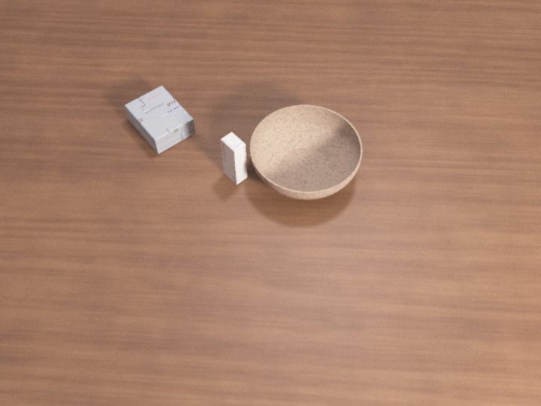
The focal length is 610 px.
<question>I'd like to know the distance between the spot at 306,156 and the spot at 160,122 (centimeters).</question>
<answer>roughly 15.8 cm</answer>
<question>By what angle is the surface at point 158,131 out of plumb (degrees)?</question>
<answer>roughly 90°</answer>
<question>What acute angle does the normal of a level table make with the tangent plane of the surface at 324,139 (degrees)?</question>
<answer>roughly 56°</answer>
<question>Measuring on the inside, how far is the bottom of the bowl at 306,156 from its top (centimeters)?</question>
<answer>roughly 3.5 cm</answer>
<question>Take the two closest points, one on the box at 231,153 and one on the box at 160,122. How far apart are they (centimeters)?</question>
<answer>roughly 6.2 cm</answer>
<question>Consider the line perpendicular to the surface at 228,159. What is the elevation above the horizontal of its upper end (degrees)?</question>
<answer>roughly 0°</answer>
